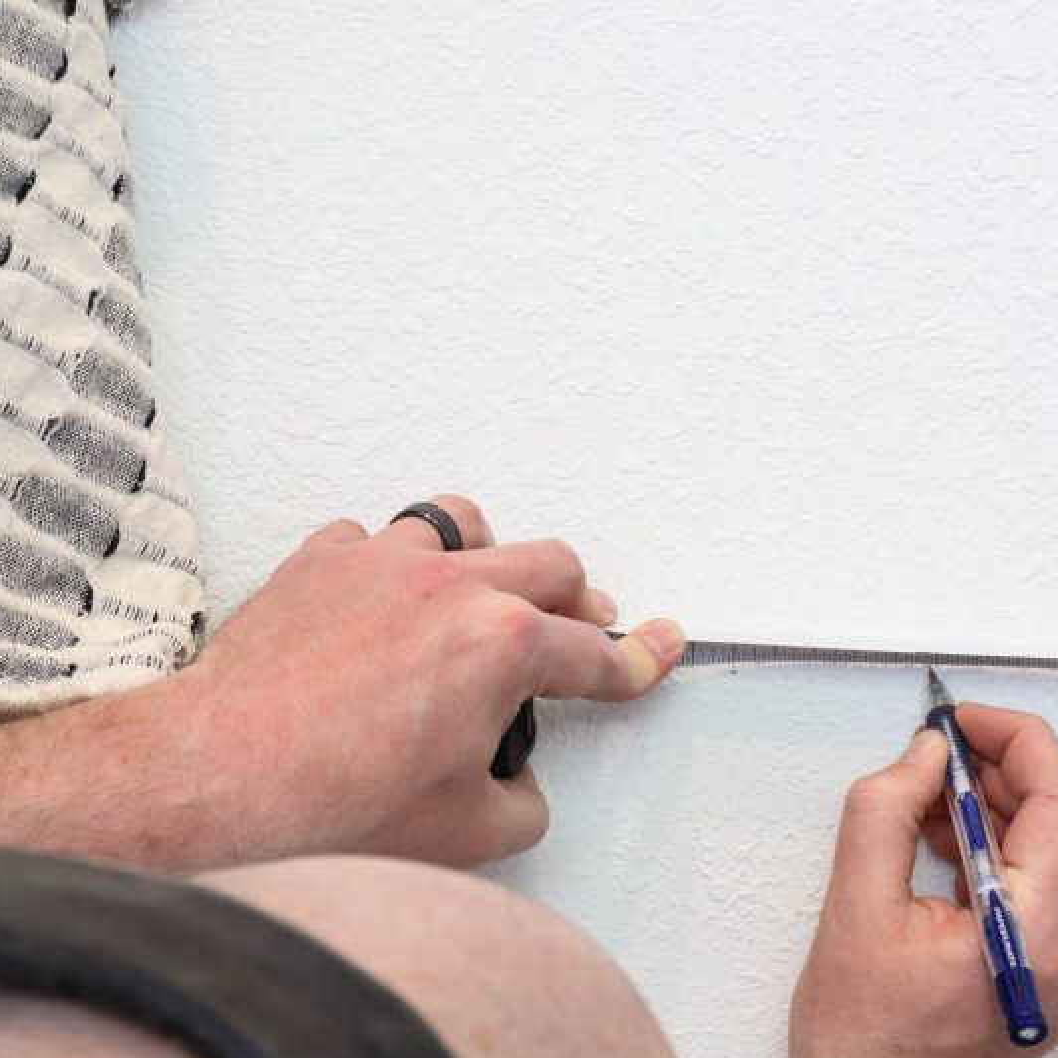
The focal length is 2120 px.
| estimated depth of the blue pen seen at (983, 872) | 66.7 cm |
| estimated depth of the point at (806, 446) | 70.0 cm |
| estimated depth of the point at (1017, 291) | 69.7 cm |
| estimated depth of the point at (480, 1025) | 40.3 cm |
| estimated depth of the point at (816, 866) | 70.4 cm |
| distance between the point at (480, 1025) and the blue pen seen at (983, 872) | 29.9 cm |
